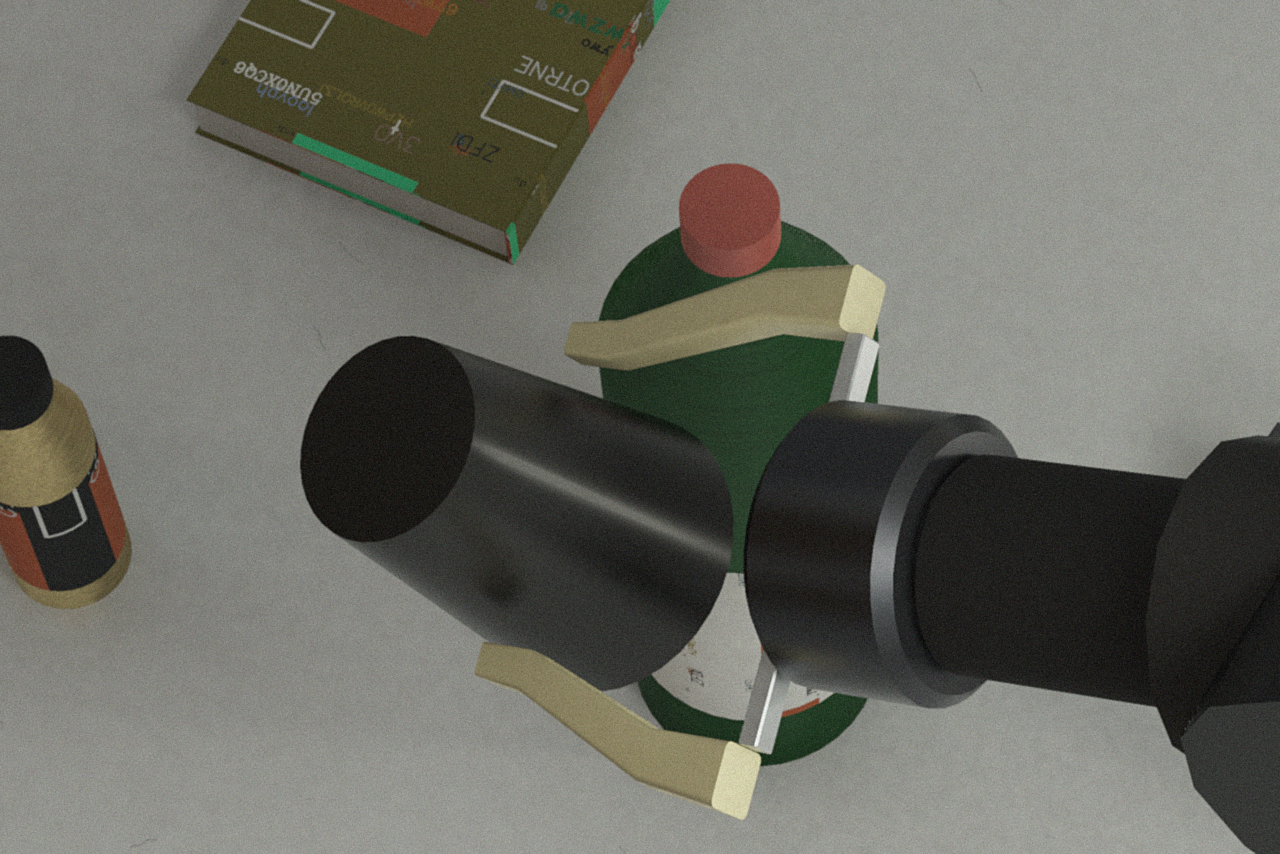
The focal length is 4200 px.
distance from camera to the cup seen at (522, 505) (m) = 1.11
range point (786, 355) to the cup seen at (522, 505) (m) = 0.18
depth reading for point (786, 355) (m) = 1.27
